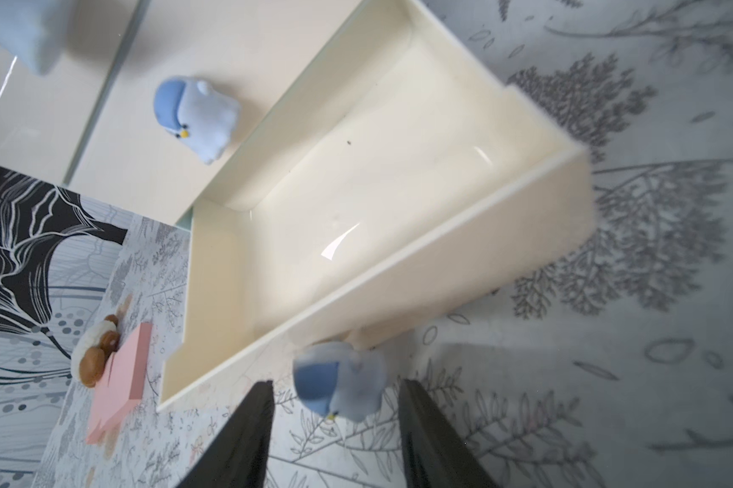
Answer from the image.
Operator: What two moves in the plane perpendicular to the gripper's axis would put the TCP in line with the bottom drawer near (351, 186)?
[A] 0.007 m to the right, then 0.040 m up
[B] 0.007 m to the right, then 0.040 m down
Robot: A
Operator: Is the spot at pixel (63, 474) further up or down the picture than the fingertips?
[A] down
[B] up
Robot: A
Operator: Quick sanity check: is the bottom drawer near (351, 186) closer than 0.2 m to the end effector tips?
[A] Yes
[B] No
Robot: A
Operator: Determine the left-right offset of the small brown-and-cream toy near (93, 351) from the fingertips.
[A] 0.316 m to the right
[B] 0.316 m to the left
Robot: B
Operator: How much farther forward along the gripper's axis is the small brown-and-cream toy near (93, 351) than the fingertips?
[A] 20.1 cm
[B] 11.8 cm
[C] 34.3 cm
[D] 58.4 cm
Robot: A
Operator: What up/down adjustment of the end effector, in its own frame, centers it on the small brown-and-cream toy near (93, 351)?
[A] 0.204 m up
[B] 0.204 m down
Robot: B
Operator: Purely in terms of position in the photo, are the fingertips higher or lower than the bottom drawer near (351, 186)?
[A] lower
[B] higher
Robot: A
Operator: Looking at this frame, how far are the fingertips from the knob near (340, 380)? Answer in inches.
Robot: 0.4 in.
